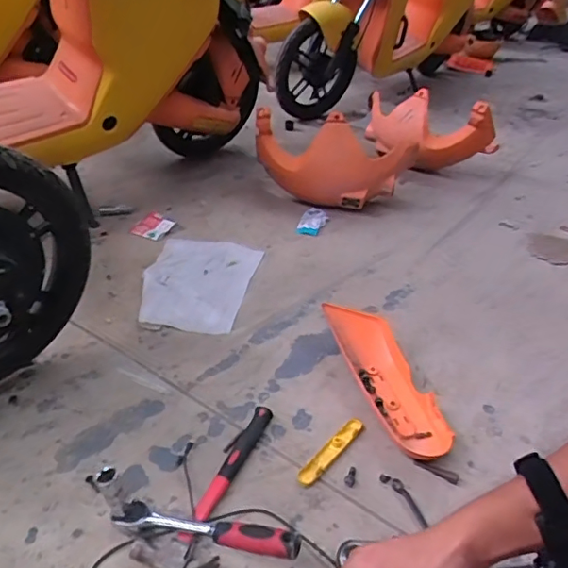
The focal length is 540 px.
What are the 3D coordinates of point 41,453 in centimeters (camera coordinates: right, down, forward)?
(-34.6, 24.2, 76.7)

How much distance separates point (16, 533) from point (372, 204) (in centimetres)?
115.9

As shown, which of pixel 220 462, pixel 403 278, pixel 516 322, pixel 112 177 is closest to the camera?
pixel 220 462

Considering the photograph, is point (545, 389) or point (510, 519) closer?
point (510, 519)

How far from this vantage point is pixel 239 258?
123.0 cm

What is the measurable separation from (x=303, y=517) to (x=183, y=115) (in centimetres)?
120.3

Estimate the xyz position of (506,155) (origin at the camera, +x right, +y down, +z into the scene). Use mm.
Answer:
(855, -495, 2065)

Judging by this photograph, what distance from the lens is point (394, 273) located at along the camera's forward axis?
1.231 metres

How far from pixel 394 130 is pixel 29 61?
126.1 cm

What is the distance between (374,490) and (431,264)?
66.7 centimetres

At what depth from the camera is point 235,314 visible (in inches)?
41.53

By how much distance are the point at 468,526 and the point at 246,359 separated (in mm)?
593

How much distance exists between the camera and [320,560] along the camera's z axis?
65.8 centimetres

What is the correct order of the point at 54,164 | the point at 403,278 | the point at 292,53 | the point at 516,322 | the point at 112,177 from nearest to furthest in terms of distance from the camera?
the point at 516,322, the point at 403,278, the point at 54,164, the point at 112,177, the point at 292,53

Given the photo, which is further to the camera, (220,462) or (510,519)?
(220,462)

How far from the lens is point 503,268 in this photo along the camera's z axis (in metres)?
1.264

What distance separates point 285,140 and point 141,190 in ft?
2.276

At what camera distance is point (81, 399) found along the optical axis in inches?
33.63

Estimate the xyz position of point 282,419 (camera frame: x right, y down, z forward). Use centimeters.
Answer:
(-0.2, 21.3, 84.3)

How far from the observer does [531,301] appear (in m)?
1.163

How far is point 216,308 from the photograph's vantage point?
3.514 ft

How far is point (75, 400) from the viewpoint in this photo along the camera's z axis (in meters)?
0.853

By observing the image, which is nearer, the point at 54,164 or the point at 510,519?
the point at 510,519
